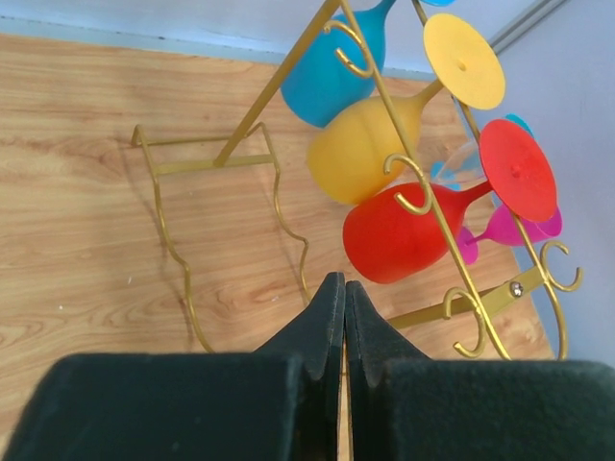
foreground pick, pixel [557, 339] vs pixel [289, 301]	pixel [289, 301]
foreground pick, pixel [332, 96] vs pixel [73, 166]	pixel [332, 96]
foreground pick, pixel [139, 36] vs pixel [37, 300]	pixel [37, 300]
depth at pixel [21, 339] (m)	0.39
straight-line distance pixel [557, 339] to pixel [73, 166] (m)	0.85
